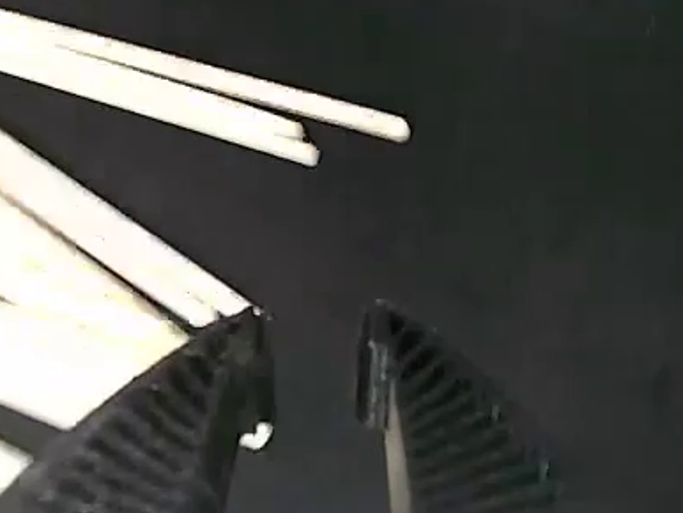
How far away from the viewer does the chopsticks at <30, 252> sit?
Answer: around 24.4 cm
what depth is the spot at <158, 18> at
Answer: around 23.4 cm
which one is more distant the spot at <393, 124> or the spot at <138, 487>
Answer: the spot at <393, 124>
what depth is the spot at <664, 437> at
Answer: around 25.1 cm
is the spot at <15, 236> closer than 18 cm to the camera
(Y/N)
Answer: N
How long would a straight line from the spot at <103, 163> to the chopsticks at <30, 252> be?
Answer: around 3.5 cm
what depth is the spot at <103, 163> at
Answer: around 24.1 cm
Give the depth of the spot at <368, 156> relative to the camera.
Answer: around 23.9 cm
